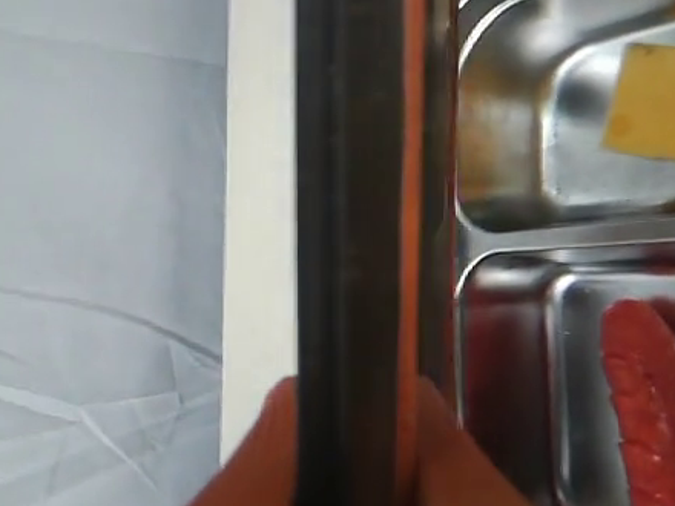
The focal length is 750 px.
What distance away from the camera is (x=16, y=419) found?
1.608 ft

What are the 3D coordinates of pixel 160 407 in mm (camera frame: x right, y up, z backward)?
(-129, -112, -555)

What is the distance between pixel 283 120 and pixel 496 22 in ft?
0.644

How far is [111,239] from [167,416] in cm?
13.7

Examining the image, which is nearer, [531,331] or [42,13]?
[531,331]

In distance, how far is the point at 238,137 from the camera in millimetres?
496

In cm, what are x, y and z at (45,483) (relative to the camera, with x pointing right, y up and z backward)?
(-19.1, -15.1, -50.5)

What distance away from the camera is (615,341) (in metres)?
0.263

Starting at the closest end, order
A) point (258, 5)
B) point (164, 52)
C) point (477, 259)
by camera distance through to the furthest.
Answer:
point (477, 259) → point (258, 5) → point (164, 52)

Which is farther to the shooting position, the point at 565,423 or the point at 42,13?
the point at 42,13

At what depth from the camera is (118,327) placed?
20.93 inches

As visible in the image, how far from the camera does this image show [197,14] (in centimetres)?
56.0

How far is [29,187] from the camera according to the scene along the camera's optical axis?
0.488 meters

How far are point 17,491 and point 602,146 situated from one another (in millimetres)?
415

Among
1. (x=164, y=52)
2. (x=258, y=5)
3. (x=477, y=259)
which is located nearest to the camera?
(x=477, y=259)

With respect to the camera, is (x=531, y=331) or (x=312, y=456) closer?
(x=312, y=456)

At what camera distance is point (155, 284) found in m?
0.548

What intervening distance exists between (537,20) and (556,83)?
0.102 ft

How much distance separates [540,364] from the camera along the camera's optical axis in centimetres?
30.0

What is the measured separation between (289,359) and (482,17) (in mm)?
240

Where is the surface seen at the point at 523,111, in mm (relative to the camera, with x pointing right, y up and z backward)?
(76, 58, -308)

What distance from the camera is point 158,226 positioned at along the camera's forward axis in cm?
54.7

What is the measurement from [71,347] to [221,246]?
0.131m
